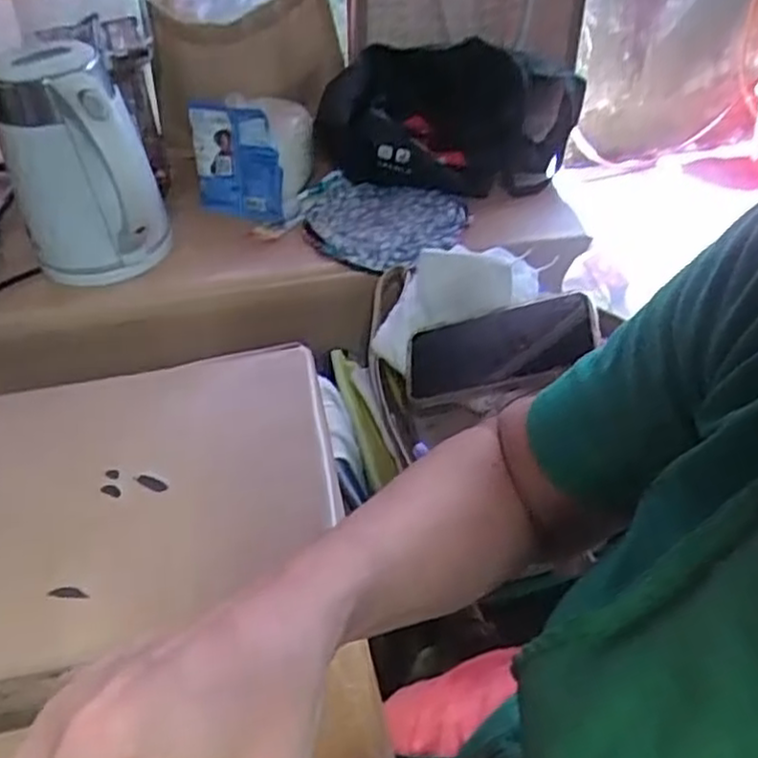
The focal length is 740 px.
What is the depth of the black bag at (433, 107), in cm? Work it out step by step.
Edge pixels: (322, 93), (575, 126)
Physical size ≈ 31.5 cm
Apparent size = √((575 − 322)² + (126 − 93)²) = 255 px
Distance = focal length × physical size ÷ apparent size = 740 × 31.5 ÷ 255 = 91.4 cm
